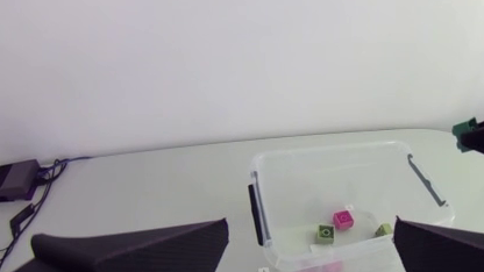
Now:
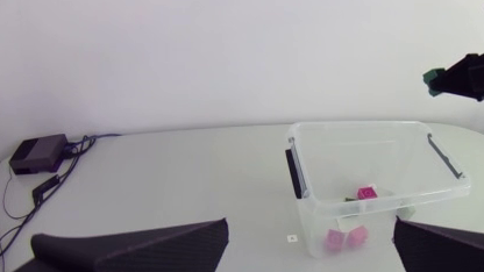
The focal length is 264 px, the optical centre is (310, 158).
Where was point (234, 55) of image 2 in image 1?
[198, 70]
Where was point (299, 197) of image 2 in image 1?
[261, 244]
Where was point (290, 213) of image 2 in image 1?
hidden
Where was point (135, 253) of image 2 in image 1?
on the gripper
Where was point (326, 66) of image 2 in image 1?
[298, 77]
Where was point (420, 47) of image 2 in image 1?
[401, 50]
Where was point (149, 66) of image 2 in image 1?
[112, 87]
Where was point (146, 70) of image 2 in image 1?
[109, 91]
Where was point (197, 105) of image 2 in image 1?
[164, 124]
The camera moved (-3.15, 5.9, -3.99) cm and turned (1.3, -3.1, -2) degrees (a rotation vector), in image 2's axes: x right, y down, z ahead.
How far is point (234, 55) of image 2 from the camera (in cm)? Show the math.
Same point in image 1: (198, 70)
Lens distortion: too large to triangulate
Estimated depth: about 60.4 cm
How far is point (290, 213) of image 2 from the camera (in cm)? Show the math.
Same point in image 1: hidden, so can't triangulate
Estimated depth: about 52.2 cm
